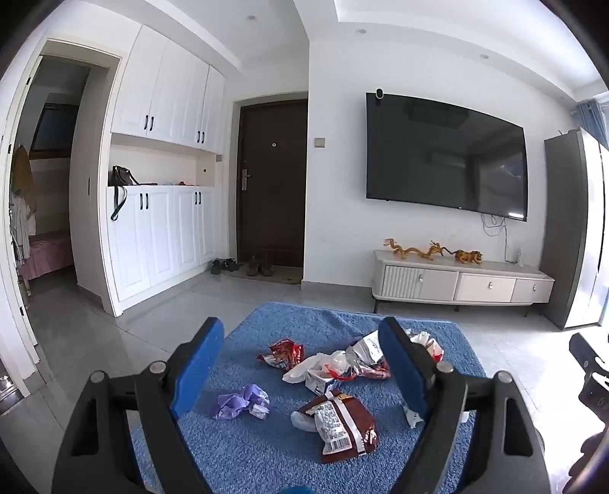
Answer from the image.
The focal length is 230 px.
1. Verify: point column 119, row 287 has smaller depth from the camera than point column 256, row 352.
no
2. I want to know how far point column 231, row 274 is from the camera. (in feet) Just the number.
7.8
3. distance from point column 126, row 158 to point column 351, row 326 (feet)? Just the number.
6.6
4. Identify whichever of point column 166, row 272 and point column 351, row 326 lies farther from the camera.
point column 166, row 272
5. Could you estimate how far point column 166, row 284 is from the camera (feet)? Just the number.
6.0
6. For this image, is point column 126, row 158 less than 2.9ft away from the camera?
no
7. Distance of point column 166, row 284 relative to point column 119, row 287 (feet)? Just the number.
1.8
